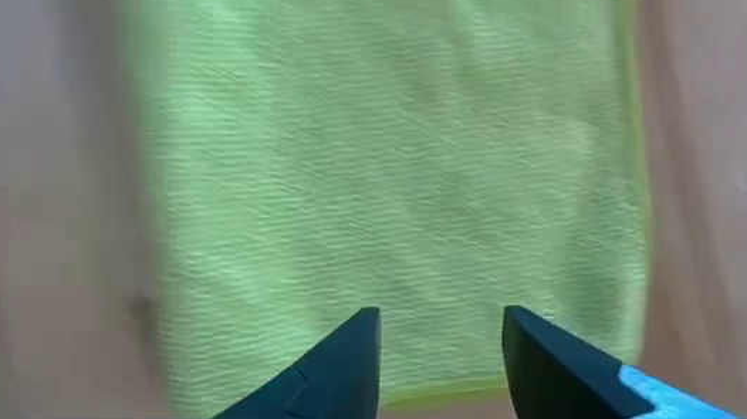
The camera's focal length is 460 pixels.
the lime towel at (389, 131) position wrt fingertips = Left 0.014 m, then up 0.039 m, then forward 0.049 m.
